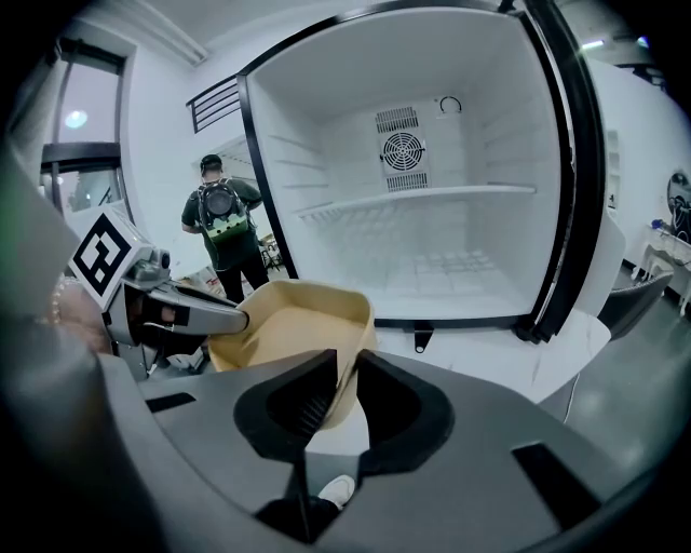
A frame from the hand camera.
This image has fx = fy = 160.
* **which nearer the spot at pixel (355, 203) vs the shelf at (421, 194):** the shelf at (421, 194)
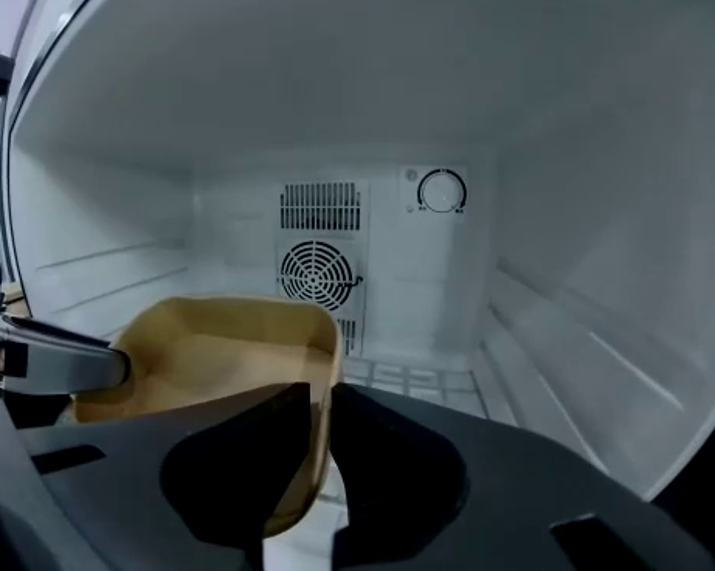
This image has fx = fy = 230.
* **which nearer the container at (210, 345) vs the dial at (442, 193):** the container
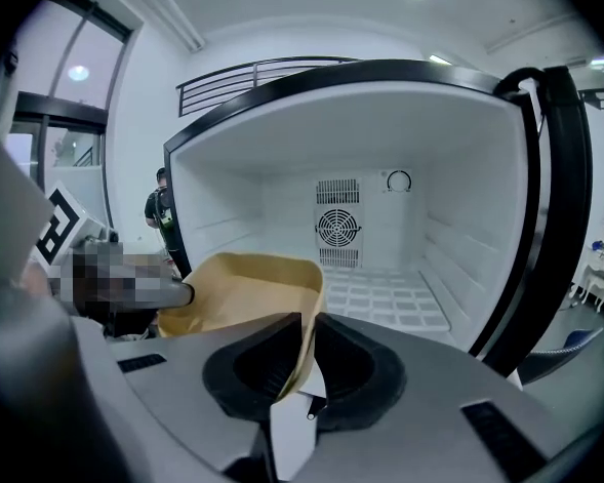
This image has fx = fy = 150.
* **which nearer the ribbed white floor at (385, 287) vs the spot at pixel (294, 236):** the ribbed white floor at (385, 287)
